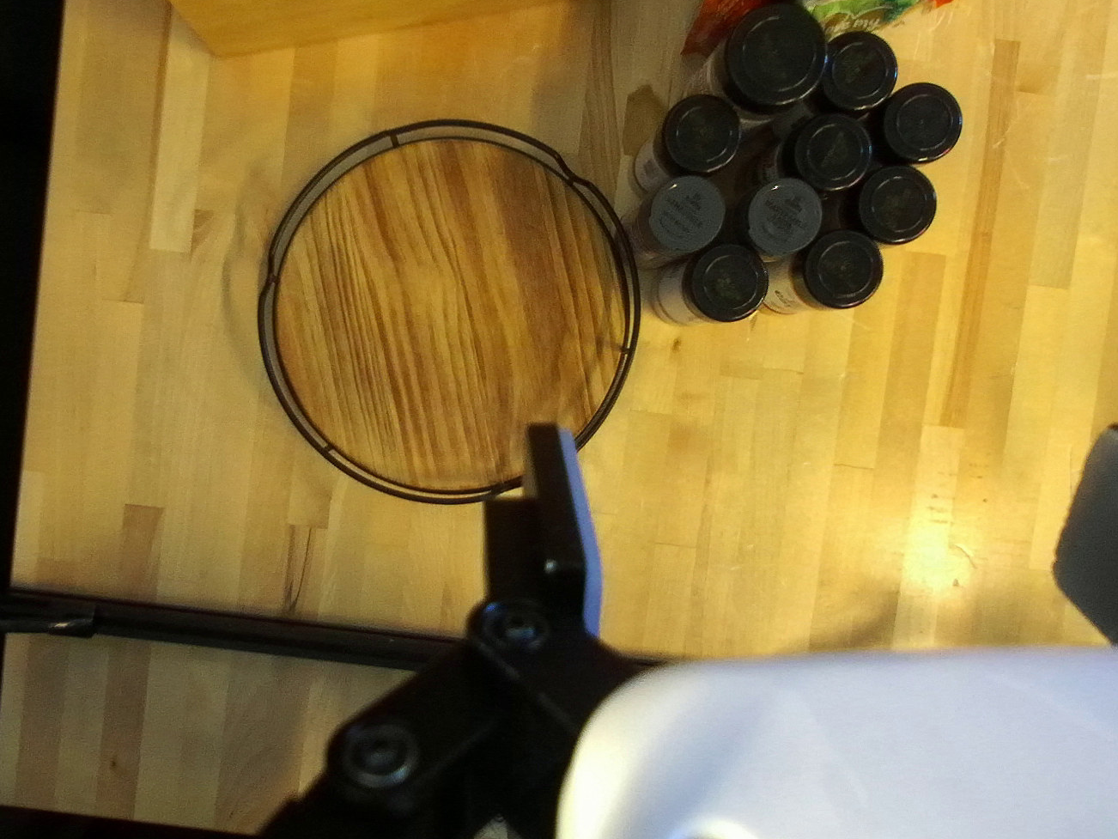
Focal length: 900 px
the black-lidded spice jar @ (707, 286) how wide Probably around 3.9 centimeters.
